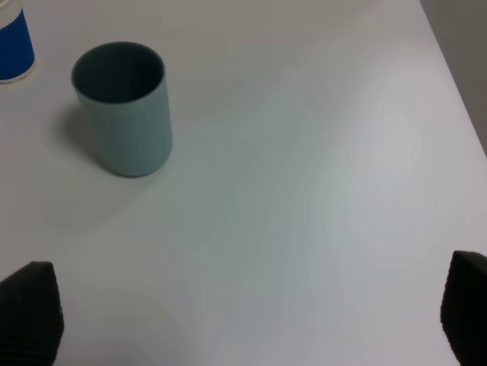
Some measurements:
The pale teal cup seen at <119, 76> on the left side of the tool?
yes
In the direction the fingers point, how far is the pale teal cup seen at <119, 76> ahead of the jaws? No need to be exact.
The pale teal cup seen at <119, 76>: 29 cm.
